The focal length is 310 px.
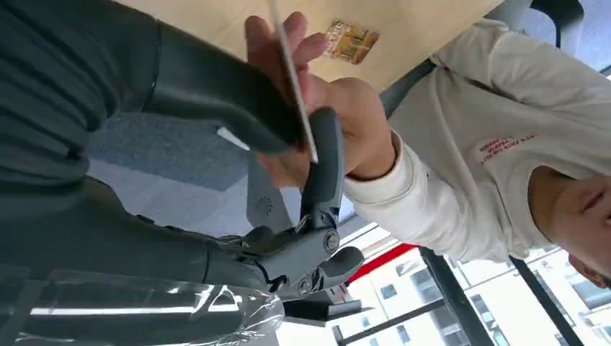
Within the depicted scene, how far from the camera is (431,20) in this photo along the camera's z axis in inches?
18.59

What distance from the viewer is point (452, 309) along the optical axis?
297.1 cm

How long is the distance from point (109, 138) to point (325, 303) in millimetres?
1194

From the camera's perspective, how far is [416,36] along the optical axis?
488 mm

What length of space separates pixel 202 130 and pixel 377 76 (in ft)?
4.036

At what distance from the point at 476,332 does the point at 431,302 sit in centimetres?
51.3

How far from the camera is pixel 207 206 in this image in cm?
223.9

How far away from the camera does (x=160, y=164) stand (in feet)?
5.535

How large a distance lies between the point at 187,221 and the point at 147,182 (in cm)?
62.8

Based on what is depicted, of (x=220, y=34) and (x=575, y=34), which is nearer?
(x=220, y=34)

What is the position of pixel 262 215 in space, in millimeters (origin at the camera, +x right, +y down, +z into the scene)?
(-189, 172, 1350)

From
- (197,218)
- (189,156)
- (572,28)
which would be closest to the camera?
(572,28)

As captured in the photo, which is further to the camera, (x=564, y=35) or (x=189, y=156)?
(x=189, y=156)

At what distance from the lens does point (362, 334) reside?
11.744 feet

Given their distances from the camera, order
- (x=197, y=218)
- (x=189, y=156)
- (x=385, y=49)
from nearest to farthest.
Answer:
1. (x=385, y=49)
2. (x=189, y=156)
3. (x=197, y=218)

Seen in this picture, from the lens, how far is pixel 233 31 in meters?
0.372

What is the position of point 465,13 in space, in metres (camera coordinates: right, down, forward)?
(0.249, -0.255, 0.485)

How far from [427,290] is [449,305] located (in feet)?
1.103

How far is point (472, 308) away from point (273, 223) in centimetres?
254.6

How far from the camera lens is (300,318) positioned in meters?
1.001

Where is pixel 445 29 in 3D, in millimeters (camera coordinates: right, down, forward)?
(225, -235, 500)

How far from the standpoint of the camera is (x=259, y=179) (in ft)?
4.627

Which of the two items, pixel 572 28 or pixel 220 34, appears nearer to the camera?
pixel 220 34
